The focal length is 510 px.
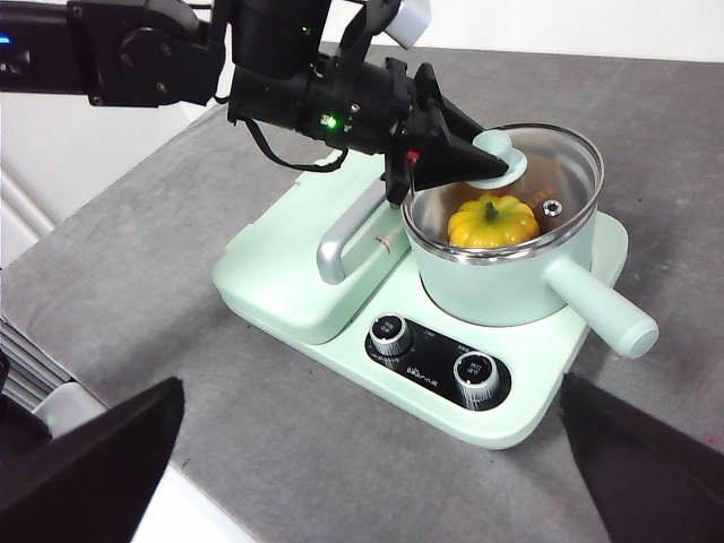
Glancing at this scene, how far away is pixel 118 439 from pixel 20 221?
159.7 cm

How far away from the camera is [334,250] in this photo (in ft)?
1.499

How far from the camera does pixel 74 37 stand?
0.295m

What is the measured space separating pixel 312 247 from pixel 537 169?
22.5cm

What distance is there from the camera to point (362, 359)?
17.67 inches

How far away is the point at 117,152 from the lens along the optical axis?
1.539 meters

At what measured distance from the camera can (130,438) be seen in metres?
0.099

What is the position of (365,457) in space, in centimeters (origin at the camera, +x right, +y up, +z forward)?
(-0.5, -16.4, 44.5)

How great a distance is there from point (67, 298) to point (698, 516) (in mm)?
795

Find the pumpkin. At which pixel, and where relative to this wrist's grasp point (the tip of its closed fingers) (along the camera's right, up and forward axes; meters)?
(492, 220), offset (0.105, 0.073, 0.321)

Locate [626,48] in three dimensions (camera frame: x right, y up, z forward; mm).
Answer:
(368, 321, 740)

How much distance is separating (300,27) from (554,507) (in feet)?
1.231

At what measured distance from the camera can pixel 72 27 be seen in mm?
293

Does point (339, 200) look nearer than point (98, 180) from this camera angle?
Yes

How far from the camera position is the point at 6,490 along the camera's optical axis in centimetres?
7.5

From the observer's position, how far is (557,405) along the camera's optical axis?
43.0cm

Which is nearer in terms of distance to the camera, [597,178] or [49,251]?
[597,178]

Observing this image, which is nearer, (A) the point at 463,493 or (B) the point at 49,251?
(A) the point at 463,493
